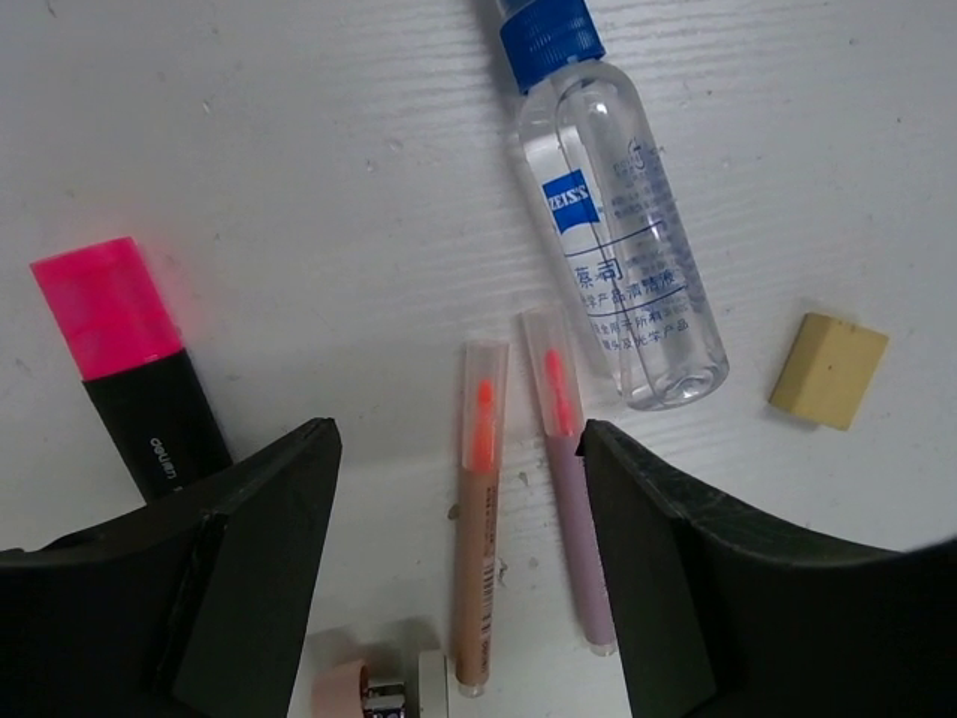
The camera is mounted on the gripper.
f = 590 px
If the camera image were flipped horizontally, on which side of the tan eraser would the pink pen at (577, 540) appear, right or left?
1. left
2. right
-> 2.
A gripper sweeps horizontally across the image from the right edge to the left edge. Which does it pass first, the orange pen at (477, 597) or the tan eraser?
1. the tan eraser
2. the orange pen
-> 1.
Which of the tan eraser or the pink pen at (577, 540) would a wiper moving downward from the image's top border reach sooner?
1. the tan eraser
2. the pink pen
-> 1.
